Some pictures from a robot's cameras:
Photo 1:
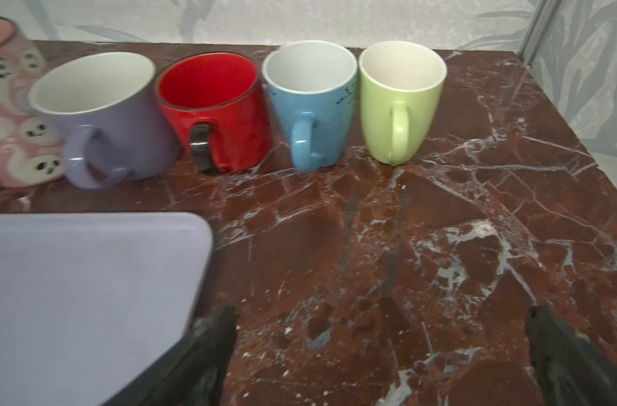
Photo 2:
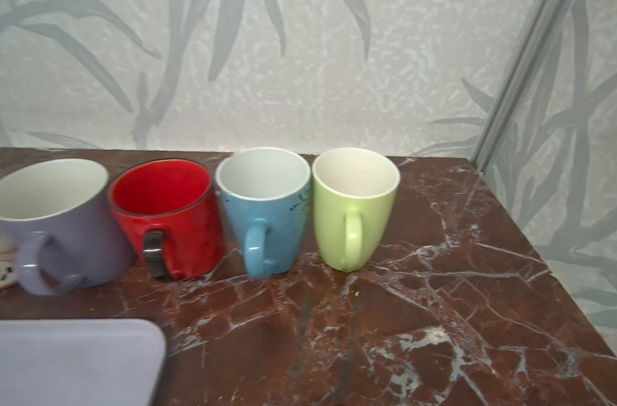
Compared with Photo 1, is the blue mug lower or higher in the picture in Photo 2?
Lower
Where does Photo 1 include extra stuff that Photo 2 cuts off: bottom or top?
Bottom
